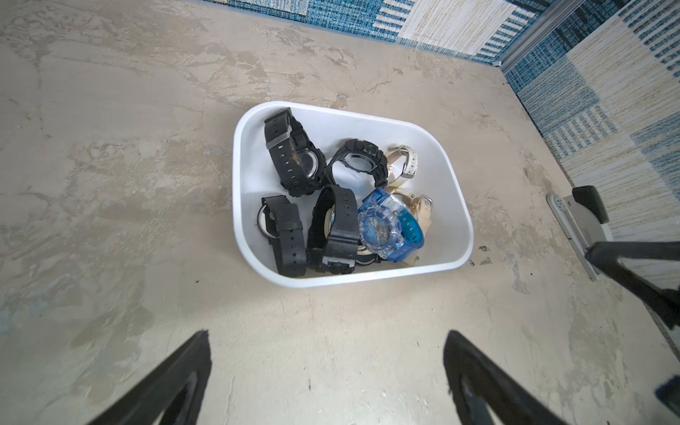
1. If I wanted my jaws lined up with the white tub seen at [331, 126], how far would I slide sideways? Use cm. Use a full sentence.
Measured left/right from the fingertips, the white tub seen at [331, 126] sits 0.4 cm right.
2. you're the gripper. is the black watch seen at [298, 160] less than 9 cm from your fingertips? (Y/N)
N
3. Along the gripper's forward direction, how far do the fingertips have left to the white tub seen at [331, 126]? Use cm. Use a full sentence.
In the gripper's forward direction, the gap from the tips to the white tub seen at [331, 126] measures 20.5 cm.
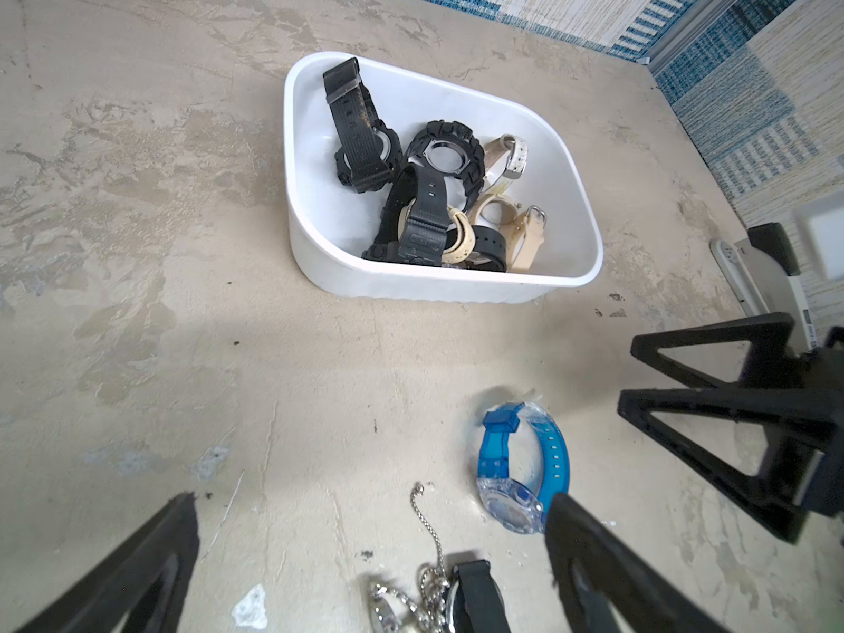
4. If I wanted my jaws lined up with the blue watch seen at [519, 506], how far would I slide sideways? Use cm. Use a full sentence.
Measured left/right from the fingertips, the blue watch seen at [519, 506] sits 8.6 cm right.
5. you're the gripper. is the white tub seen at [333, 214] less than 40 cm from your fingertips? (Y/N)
Y
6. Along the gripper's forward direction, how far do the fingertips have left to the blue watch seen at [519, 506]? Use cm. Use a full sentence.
In the gripper's forward direction, the gap from the tips to the blue watch seen at [519, 506] measures 7.4 cm.
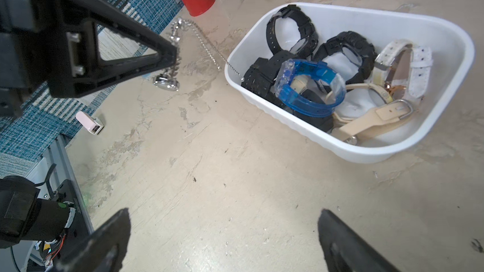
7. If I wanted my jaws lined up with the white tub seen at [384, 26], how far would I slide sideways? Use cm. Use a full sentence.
Measured left/right from the fingertips, the white tub seen at [384, 26] sits 19.3 cm right.
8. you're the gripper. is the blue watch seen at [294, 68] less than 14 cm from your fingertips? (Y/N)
N
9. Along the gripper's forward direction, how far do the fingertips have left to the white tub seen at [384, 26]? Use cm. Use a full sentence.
In the gripper's forward direction, the gap from the tips to the white tub seen at [384, 26] measures 19.3 cm.
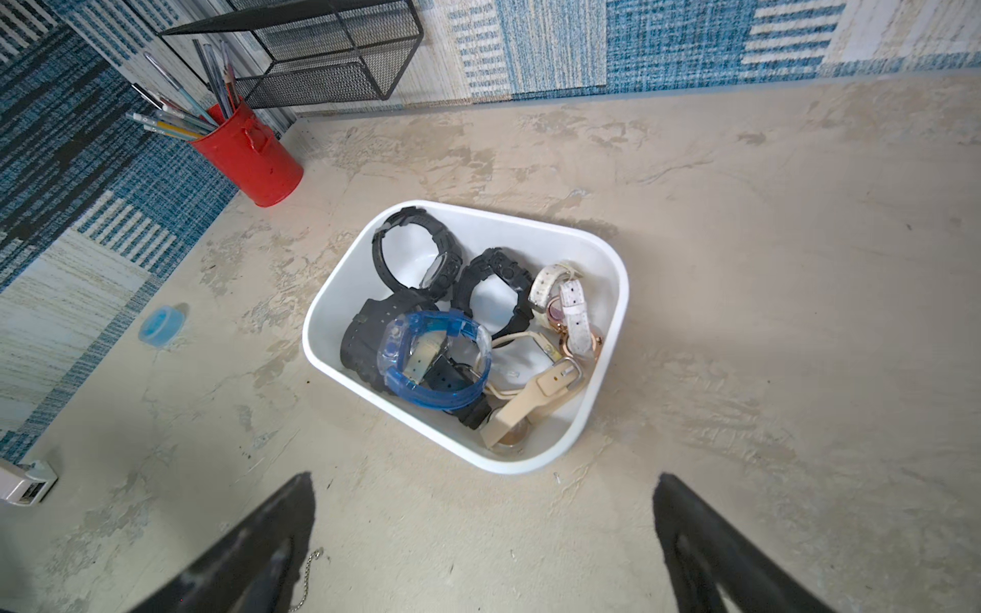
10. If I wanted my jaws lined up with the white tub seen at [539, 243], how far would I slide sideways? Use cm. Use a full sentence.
Measured left/right from the fingertips, the white tub seen at [539, 243] sits 4.3 cm right.
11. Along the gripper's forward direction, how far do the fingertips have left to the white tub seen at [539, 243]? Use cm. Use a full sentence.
In the gripper's forward direction, the gap from the tips to the white tub seen at [539, 243] measures 20.9 cm.
